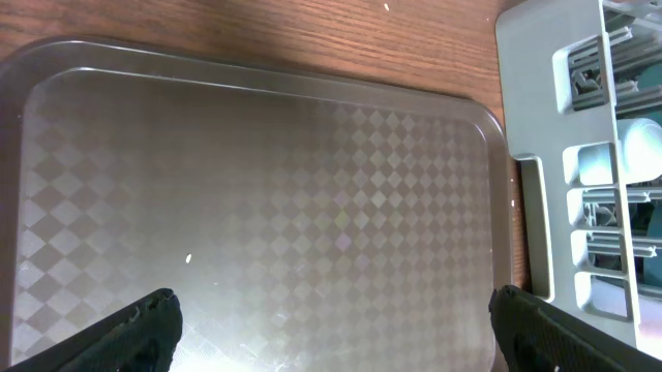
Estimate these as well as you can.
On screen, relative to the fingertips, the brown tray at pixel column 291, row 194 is higher.
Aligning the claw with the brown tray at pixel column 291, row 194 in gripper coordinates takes 0.033 m left and 0.050 m down.
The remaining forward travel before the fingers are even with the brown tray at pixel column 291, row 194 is 0.163 m.
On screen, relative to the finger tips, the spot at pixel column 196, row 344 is lower.
